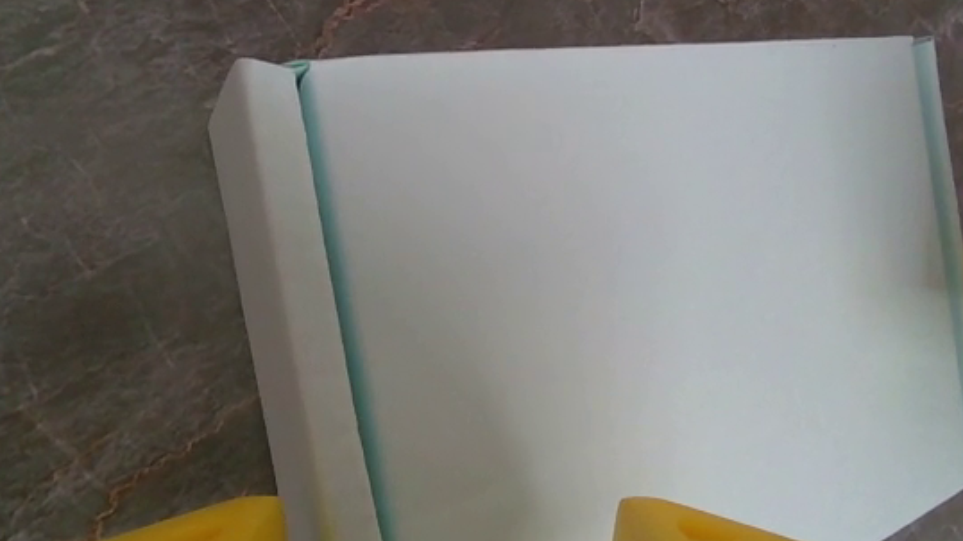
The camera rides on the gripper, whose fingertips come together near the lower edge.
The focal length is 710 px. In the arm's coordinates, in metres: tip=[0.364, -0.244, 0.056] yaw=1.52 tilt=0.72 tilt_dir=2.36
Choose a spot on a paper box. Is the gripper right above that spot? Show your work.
Paper box: at (559, 283)
Where the gripper would land: (435, 521)
Error right in the image: about 0.022 m
Error up in the image: about 0.033 m
Image right, in the arm's axes = (cos(yaw), sin(yaw)) = (cos(1.52), sin(1.52)) = (0.051, 0.999)
Image up, in the arm's axes = (-sin(yaw), cos(yaw)) = (-0.999, 0.051)
Move = error right * image right + error up * image up = 0.022 * (0.051, 0.999) + 0.033 * (-0.999, 0.051) = (-0.032, 0.024) m
Target = tip + move = (0.364, -0.244) + (-0.032, 0.024) = (0.332, -0.220) m
Distance to move = sqrt((-0.032)^2 + 0.024^2) = 0.040 m
Lined up (within 0.02 m)? 0.040 >= 0.02, so no
